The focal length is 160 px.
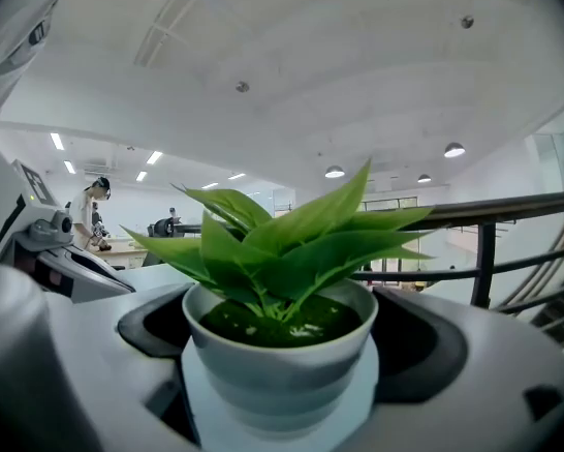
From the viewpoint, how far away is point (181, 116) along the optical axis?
196.8 centimetres

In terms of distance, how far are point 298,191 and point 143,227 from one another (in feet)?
22.53

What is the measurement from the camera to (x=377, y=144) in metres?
4.14

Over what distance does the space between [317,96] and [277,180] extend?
245.7 cm

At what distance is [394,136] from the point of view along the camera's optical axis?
3611 mm

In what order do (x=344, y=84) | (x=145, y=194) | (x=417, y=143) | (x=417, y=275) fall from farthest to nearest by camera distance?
(x=145, y=194), (x=417, y=143), (x=344, y=84), (x=417, y=275)

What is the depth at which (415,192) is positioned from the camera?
193.65 inches

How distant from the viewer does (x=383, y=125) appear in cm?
329.7

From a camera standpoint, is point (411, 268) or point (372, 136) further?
point (411, 268)

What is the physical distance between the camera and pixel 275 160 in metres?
4.19

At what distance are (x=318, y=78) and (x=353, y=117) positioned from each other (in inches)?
59.49

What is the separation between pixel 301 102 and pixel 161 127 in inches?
111.58

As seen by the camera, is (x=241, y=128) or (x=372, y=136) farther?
(x=372, y=136)

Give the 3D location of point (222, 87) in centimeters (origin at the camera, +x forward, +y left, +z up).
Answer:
(222.0, 114.4, 264.1)

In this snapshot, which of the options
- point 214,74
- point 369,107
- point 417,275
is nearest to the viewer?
point 417,275

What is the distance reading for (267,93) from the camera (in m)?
2.55

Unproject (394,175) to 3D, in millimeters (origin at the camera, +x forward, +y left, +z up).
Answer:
(5077, -4341, 1882)

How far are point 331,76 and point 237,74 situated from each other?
174.6 cm

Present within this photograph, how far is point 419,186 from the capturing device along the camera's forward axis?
15.564 ft

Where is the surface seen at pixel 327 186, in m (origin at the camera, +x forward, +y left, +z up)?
(7.187, -2.225, 1.875)

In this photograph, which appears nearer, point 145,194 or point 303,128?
point 303,128

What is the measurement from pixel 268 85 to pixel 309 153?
288.9cm

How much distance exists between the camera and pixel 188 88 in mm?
1857
